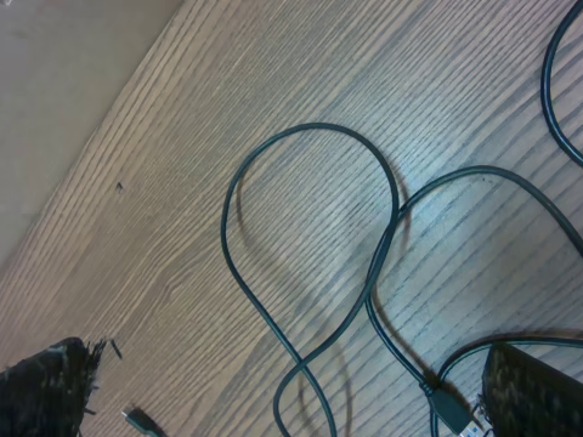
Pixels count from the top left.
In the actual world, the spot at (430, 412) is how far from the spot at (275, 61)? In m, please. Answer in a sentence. The spot at (430, 412) and the spot at (275, 61) are 0.273 m apart.
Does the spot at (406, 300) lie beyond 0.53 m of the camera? No
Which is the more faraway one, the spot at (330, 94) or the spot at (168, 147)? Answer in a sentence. Of the spot at (330, 94) and the spot at (168, 147), the more remote from the camera is the spot at (168, 147).
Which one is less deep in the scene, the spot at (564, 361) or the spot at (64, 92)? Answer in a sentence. Comparing how far the spot at (564, 361) and the spot at (64, 92) are from the camera, the nearer is the spot at (564, 361).
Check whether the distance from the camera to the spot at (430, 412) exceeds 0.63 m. No
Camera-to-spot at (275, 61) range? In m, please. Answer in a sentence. Seen from the camera, the spot at (275, 61) lies at a depth of 0.303 m.
